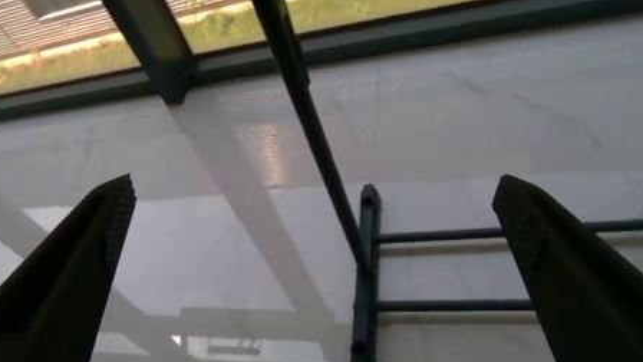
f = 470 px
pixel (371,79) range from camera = 124.4 centimeters
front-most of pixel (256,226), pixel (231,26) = pixel (256,226)
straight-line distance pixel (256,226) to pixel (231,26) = 61.3 centimeters
